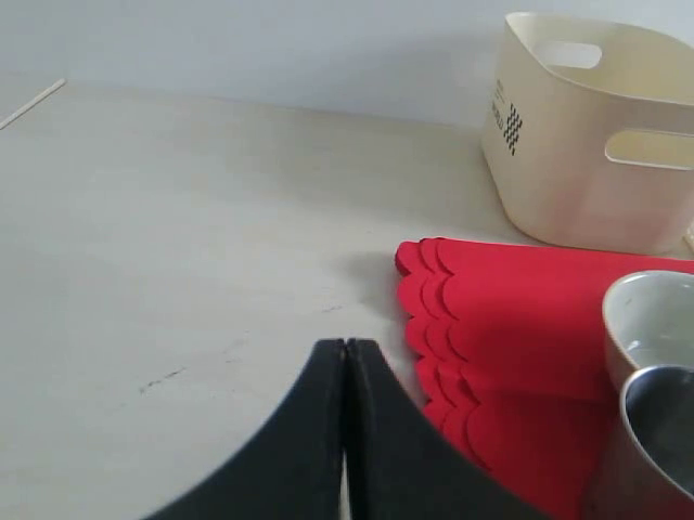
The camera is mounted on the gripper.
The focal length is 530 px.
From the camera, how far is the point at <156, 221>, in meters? 0.45 m.
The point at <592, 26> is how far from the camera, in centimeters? 58 cm.
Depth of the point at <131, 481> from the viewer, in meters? 0.27 m.
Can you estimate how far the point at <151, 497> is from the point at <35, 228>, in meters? 0.26 m.
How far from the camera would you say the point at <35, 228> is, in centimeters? 43 cm.
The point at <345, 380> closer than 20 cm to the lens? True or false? True.
